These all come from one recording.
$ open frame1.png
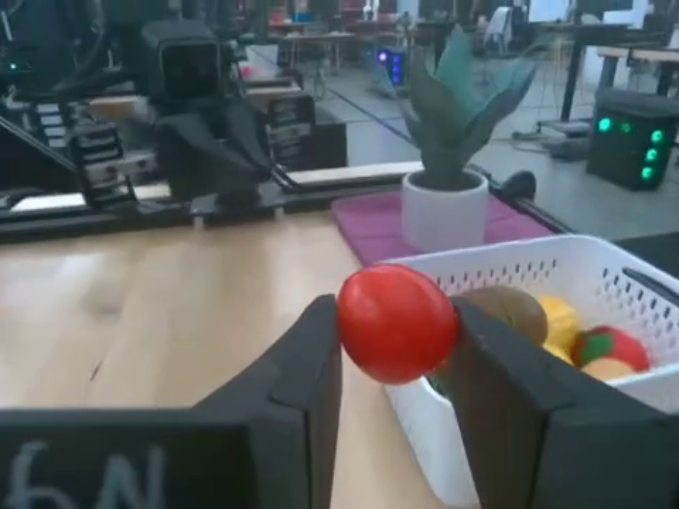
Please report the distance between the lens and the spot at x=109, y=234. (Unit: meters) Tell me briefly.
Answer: About 0.604 m.
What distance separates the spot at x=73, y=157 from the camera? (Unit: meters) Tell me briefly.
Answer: Roughly 0.566 m from the viewpoint.
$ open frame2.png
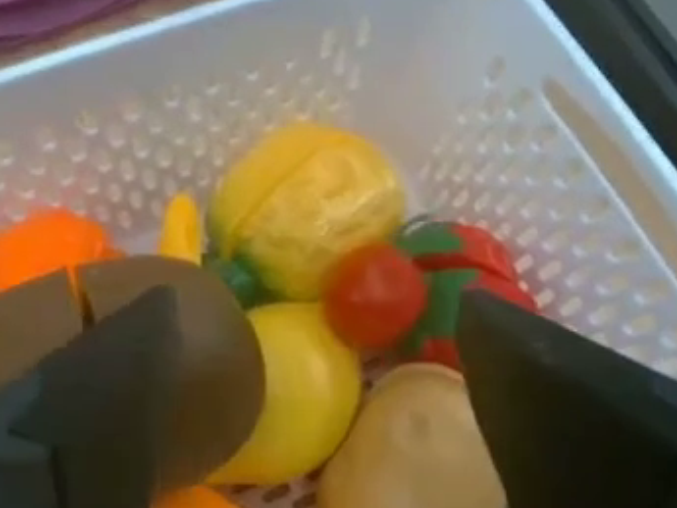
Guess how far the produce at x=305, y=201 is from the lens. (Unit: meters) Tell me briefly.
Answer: Roughly 0.172 m.
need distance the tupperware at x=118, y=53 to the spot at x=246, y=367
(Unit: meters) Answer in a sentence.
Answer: It's about 0.075 m.
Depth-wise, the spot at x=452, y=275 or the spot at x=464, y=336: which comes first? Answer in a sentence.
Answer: The nearer one is the spot at x=464, y=336.
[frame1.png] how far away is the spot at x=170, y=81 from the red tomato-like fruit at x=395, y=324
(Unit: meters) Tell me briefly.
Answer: approx 0.344 m
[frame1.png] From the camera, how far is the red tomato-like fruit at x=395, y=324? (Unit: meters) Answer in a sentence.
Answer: Its depth is about 0.094 m.
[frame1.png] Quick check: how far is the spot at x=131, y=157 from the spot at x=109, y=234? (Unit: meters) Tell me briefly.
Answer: Best guess: 0.105 m.
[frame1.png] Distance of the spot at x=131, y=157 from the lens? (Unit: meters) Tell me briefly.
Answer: 0.583 m or so.
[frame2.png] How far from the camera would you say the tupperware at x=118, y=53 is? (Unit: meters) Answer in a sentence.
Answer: I'd say 0.137 m.
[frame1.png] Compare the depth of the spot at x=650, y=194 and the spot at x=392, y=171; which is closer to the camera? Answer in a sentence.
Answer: The spot at x=392, y=171 is the nearer one.
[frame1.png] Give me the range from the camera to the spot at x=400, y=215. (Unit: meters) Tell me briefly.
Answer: Depth: 0.606 m.
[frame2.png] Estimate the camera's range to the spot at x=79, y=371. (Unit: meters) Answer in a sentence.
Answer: That's 0.071 m.
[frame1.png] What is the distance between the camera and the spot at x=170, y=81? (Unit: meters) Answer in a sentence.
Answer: It's roughly 0.366 m from the lens.
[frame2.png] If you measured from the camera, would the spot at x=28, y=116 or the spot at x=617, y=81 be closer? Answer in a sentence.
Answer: I'd say the spot at x=28, y=116.
